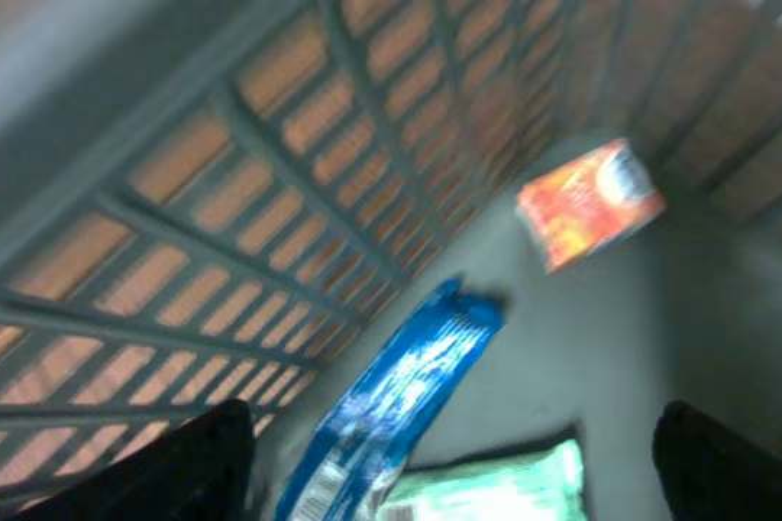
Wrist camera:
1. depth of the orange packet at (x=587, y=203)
11.7 in.
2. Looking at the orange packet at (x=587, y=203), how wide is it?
2.2 in.
